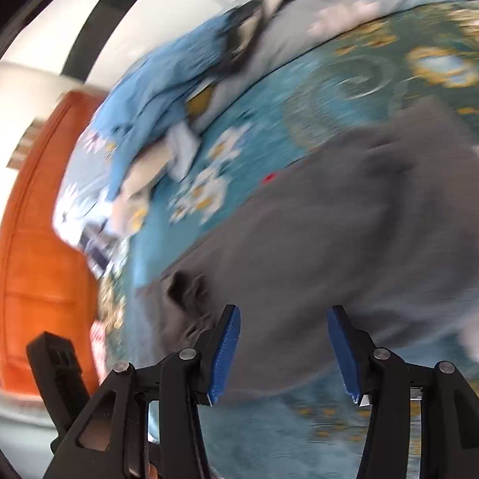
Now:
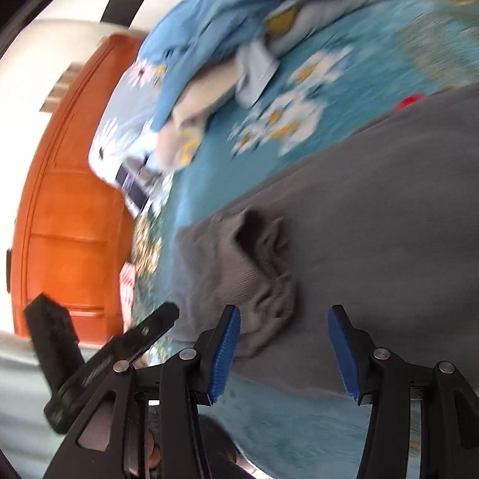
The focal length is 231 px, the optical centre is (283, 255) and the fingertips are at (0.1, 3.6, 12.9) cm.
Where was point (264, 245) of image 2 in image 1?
[188, 296]
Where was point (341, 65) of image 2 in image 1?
[242, 142]
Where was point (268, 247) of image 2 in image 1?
[192, 297]
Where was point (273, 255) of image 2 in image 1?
[197, 302]
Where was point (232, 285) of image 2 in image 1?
[172, 326]
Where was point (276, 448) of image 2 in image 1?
[233, 457]
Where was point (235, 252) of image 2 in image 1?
[170, 303]
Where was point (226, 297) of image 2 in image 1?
[170, 335]
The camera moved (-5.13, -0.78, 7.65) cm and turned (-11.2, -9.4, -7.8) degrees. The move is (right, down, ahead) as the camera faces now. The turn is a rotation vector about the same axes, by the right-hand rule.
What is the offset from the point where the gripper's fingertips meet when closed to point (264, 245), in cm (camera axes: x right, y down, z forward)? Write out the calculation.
Match in image 1: (188, 296)
Lens distortion: too large to triangulate
Estimated depth ≈ 18.6 cm
Right of the camera = (x - centre x) * depth / focal length = (264 - 283) * 18.6 / 231 = -1.5 cm
Down from the camera = (y - centre y) * depth / focal length = (245 - 255) * 18.6 / 231 = -0.8 cm
From the fingertips = (right, down, depth) - fingertips = (-1.5, -0.8, 18.6) - (0.1, 3.6, 12.9) = (-1.6, -4.4, 5.7) cm
Is that point where the fingertips would close? no
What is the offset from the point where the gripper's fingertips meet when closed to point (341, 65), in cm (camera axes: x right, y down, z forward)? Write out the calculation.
Match in image 1: (242, 142)
Lens distortion: too large to triangulate
Estimated depth ≈ 18.3 cm
Right of the camera ≈ 6.4 cm
Down from the camera ≈ -20.7 cm
From the fingertips = (right, down, depth) - fingertips = (6.4, -20.7, 18.3) - (0.1, 3.6, 12.9) = (6.3, -24.3, 5.4) cm
Is that point where the fingertips would close? no
